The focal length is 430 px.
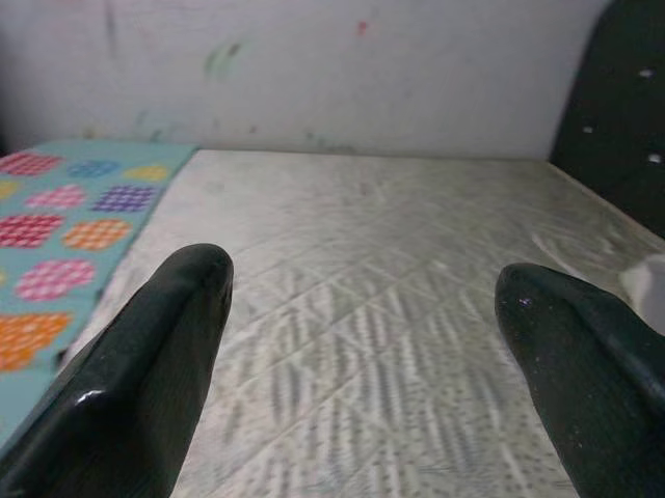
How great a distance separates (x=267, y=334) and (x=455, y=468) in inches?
12.87

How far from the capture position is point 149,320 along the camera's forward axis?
2.68 inches

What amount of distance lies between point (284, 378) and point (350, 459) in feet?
0.487

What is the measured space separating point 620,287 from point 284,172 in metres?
0.870

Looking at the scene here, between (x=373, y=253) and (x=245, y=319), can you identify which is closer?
(x=245, y=319)

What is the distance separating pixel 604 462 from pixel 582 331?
2.0 cm

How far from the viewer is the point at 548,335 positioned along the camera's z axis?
0.081 meters

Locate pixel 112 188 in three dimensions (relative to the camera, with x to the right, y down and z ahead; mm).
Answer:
(-560, -156, 1060)

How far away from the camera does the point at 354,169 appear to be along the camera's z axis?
4.213 feet

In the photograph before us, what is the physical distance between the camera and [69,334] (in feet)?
2.111

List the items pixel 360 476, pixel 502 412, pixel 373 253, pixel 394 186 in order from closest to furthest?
1. pixel 360 476
2. pixel 502 412
3. pixel 373 253
4. pixel 394 186

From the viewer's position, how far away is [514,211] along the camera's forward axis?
111.7cm

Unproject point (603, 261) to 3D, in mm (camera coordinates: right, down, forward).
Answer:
(591, 26, 937)

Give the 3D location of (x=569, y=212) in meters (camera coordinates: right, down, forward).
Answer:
(0.627, -0.103, 1.135)

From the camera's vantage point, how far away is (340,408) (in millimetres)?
560

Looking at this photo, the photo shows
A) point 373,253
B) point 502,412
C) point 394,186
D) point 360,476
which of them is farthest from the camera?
point 394,186

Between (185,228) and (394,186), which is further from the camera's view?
(394,186)

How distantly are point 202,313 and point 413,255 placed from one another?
0.835m

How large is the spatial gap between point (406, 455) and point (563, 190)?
1.039 meters

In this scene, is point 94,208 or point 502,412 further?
point 94,208

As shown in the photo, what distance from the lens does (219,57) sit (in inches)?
49.27

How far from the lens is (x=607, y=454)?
0.066m

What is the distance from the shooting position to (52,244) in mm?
846
